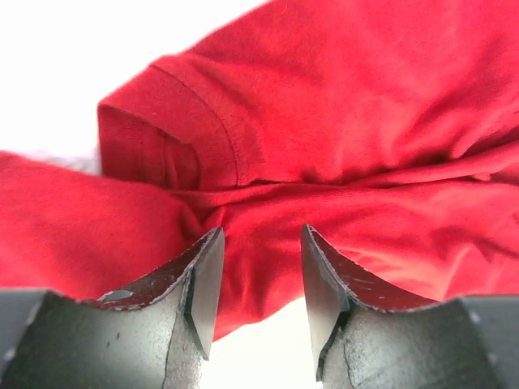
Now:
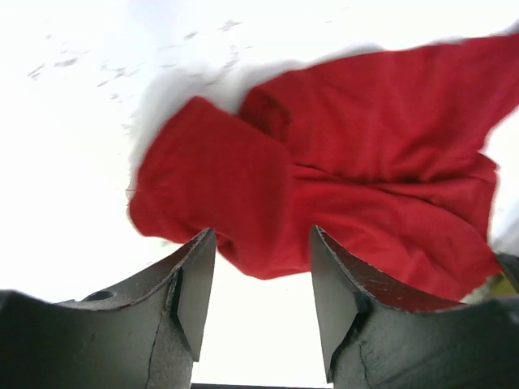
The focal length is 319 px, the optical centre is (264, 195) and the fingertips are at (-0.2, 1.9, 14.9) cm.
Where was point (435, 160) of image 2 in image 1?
[473, 124]
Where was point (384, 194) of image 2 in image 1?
[395, 188]
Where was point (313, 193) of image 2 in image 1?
[268, 217]
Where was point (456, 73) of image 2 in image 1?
out of view
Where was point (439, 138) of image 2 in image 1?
[474, 91]
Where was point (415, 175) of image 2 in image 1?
[442, 151]
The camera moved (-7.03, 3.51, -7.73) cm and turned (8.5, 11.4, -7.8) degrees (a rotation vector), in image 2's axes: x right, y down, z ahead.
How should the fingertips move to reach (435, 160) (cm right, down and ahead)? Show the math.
In image 1: (473, 124)
Lens distortion: small
With the camera's turn undone = (473, 124) rotated by (-8.5, -11.4, 7.8) degrees = (393, 199)
Shift in x = 393 − 435 = -42 px
Pixels from centre = 393 − 264 = 129 px
Depth = (focal length × move right − pixels from centre × move ahead) ÷ shift = (319 × (-7.03) − 129 × (-7.73)) ÷ (-42) = (-2242.57 − (-997.17)) ÷ (-42) = -1245.4 ÷ (-42) = 29.7 cm
Right of the camera ≈ 16.2 cm
Down from the camera ≈ -3.3 cm
Offset = (right, down, depth) − fingertips = (16.2, -3.3, 29.7) − (-0.2, 1.9, 14.9) = (16.4, -5.2, 14.8) cm
Between the fingers? no
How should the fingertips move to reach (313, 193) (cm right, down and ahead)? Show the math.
In image 1: (268, 217)
Lens distortion: small
With the camera's turn undone = (268, 217) rotated by (-8.5, -11.4, 7.8) degrees = (197, 262)
Shift in x = 197 − 313 = -116 px
Pixels from centre = 197 − 264 = -67 px
Depth = (focal length × move right − pixels from centre × move ahead) ÷ shift = (319 × (-7.03) − (-67) × (-7.73)) ÷ (-116) = (-2242.57 − 517.91) ÷ (-116) = -2760.48 ÷ (-116) = 23.8 cm
Right of the camera = (x − centre x) × depth ÷ focal length = (313 − 264) × 23.8 ÷ 319 = 3.7 cm
Down from the camera = (y − centre y) × depth ÷ focal length = (193 − 195) × 23.8 ÷ 319 = -0.1 cm
Offset = (right, down, depth) − fingertips = (3.7, -0.1, 23.8) − (-0.2, 1.9, 14.9) = (3.9, -2.0, 8.9) cm
Between the fingers? no
